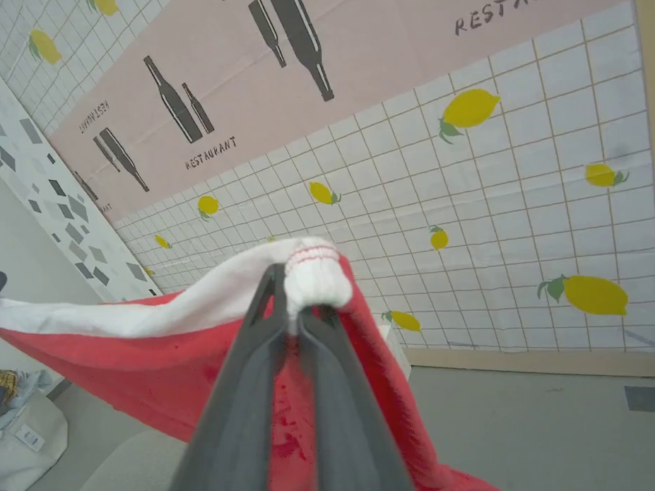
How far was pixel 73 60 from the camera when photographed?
0.728m

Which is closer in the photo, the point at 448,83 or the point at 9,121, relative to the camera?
the point at 448,83

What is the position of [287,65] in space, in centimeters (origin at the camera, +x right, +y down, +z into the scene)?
(-6.6, -30.0, 57.4)

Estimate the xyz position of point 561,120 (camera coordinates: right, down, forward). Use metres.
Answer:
(0.304, -0.164, 0.491)

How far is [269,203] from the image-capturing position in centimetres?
76.3

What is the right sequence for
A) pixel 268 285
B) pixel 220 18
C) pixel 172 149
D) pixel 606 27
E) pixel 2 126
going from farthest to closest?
pixel 2 126, pixel 172 149, pixel 220 18, pixel 606 27, pixel 268 285

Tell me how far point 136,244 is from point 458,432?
3.346 feet

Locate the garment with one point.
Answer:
[139, 357]

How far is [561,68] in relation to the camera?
45.9 cm

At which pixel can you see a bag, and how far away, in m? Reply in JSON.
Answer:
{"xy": [28, 448], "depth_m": 1.127}

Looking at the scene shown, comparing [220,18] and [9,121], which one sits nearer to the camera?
[220,18]

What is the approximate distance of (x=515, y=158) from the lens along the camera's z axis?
0.538 m

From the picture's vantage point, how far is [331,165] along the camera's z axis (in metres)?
0.654

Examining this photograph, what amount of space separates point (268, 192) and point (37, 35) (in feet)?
2.215

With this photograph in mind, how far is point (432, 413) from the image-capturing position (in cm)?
77.5

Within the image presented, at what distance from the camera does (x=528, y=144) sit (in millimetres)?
521

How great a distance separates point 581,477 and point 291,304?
0.716m

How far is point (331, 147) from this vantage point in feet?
2.074

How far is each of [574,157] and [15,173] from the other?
1.619 m
